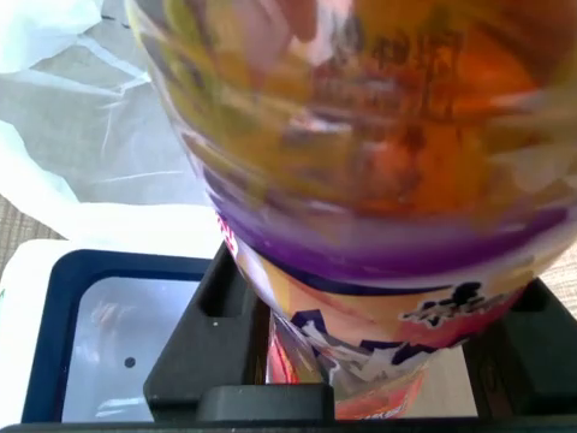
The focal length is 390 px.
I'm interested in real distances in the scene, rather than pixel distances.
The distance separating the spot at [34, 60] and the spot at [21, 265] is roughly 13.1 centimetres.
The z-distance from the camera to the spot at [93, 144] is 23.8 centimetres.
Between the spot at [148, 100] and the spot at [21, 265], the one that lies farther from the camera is the spot at [148, 100].
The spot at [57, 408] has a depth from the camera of 14.7 centimetres.
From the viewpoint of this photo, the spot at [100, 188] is 23.2 centimetres away.
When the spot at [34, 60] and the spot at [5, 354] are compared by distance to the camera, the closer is the spot at [5, 354].
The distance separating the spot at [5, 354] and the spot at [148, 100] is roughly 17.5 centimetres.
